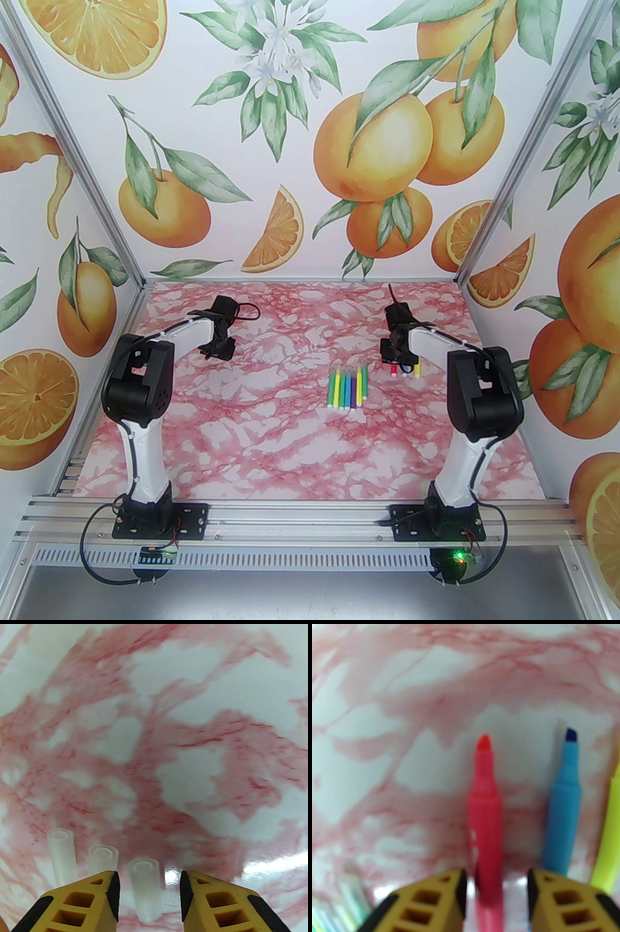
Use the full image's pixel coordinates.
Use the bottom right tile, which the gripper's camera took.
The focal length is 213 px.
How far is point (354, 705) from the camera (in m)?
0.086
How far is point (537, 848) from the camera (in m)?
0.102
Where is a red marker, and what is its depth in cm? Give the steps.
Position in the image: (484, 819)
Opposite edges: (468, 840), (503, 839)
Apparent span = √((503 − 468)² + (840 − 839)²) = 35 px
Physical span ≈ 1.5 cm
Depth = focal length × physical span / apparent span = 213 × 1.5 / 35 = 9.1 cm
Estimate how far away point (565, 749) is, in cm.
9.0
